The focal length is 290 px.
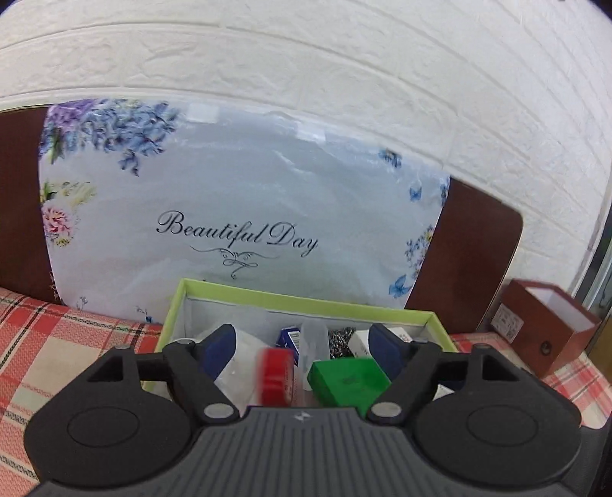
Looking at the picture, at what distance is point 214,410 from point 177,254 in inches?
9.93

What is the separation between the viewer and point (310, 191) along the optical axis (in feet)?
0.929

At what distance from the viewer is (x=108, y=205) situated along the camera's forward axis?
24.0 cm

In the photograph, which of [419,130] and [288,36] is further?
[419,130]

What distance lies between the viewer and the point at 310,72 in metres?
0.246

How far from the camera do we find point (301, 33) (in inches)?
8.82

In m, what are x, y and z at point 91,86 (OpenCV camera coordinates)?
(-0.224, -0.184, 0.198)

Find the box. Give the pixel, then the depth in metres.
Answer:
[245, 294], 0.263 metres

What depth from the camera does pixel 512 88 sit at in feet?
0.922

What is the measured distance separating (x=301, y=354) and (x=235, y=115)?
23.1cm

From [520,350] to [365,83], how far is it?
1.665ft

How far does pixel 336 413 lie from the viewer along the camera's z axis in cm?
6.0

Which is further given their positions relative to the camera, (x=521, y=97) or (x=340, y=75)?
(x=521, y=97)

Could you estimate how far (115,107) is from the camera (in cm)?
20.4

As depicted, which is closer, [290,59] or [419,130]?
[290,59]

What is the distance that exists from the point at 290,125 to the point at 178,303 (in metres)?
0.195

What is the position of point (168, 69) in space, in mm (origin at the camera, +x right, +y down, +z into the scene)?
(-134, -189, 215)

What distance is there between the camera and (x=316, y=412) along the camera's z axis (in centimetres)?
6.1
